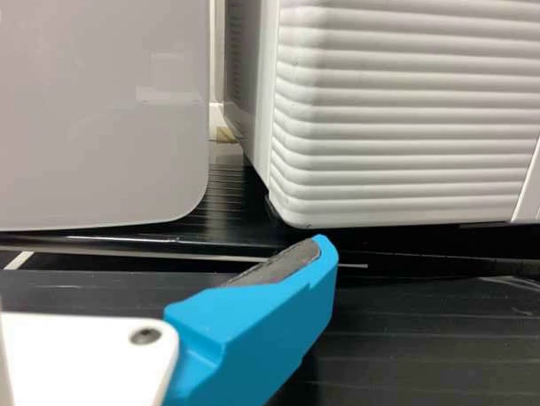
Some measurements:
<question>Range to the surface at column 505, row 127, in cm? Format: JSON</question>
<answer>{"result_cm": 24.5}</answer>
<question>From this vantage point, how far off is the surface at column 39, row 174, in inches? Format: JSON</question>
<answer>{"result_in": 10.3}</answer>
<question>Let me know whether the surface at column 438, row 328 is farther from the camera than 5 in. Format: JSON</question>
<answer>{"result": true}</answer>
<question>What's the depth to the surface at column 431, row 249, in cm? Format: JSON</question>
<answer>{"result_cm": 31.0}</answer>
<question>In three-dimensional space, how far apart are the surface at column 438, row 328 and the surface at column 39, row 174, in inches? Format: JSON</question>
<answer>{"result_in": 10.6}</answer>
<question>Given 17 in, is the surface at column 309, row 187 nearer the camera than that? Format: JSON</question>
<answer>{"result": true}</answer>
